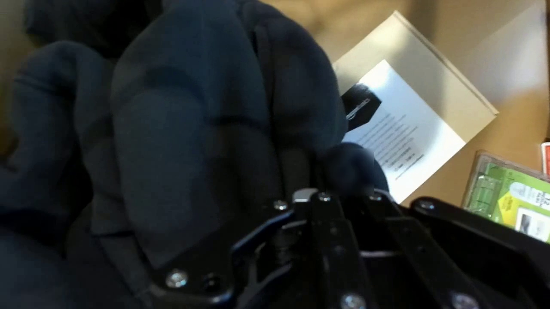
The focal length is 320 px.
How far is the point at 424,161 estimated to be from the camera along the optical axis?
0.35 metres

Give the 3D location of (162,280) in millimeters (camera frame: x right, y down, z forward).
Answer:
(-30, 34, 84)

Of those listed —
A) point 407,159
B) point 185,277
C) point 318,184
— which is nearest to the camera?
point 185,277

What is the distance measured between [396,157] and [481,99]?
0.13m

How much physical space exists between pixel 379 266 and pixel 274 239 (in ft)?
0.13

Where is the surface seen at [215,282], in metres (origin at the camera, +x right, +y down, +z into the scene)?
(-0.017, 0.035, 0.087)

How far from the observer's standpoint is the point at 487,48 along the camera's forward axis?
402 millimetres

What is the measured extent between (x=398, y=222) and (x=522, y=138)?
39.8 cm

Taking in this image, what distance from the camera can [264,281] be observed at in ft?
0.38

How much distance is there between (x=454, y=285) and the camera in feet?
0.24

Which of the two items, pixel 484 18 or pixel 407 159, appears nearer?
pixel 407 159

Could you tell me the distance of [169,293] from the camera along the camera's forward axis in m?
0.08

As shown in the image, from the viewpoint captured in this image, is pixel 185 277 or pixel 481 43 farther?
pixel 481 43

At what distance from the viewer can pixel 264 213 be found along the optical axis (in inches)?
4.56

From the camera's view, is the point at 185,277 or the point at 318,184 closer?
the point at 185,277

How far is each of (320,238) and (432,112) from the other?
31.5 centimetres

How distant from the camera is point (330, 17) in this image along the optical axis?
367 mm

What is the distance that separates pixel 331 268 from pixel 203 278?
0.114 ft

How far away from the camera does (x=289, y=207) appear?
0.401 ft

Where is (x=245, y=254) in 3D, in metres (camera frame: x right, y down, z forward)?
(-0.010, 0.032, 0.101)

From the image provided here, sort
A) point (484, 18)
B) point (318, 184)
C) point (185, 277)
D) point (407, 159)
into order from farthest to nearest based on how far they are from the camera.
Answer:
point (484, 18) → point (407, 159) → point (318, 184) → point (185, 277)

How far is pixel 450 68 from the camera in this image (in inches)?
14.66

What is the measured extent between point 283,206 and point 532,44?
47.4 centimetres
